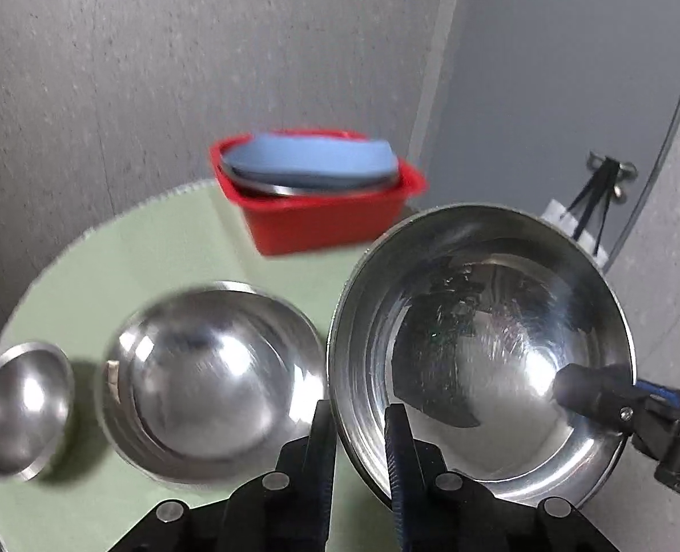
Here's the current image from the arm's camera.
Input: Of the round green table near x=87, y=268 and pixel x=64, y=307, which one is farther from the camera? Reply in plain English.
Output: That would be the round green table near x=87, y=268.
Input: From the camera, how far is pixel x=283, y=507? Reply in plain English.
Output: It's roughly 2.7 in from the lens.
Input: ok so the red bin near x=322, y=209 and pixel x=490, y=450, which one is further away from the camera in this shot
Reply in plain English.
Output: The red bin near x=322, y=209 is further.
